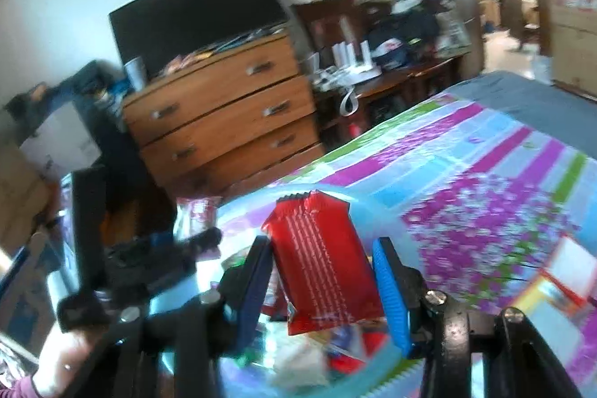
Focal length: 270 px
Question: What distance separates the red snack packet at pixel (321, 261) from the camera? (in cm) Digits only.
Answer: 10.9

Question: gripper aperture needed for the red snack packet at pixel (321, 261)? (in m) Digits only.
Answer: 0.037

